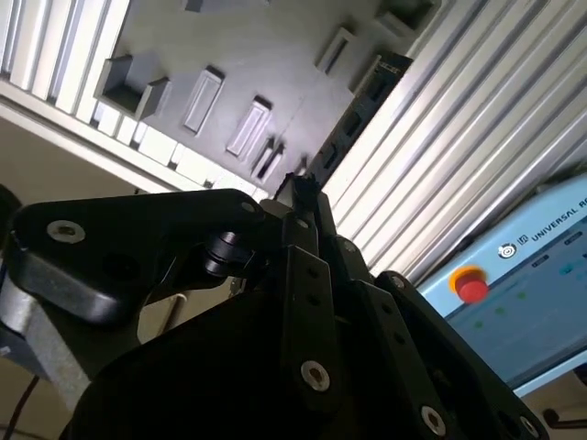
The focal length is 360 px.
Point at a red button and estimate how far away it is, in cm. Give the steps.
Pixel: (471, 286)
Edges: (464, 274), (478, 301)
Apparent size = √((478 - 464)² + (301 - 274)²) = 30 px
Actual size ≈ 3.0 cm
Distance = focal length · actual size / apparent size = 360 · 3.0 / 30 = 36.0 cm
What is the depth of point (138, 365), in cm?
5.9
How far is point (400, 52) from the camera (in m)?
0.297
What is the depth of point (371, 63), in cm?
30.2
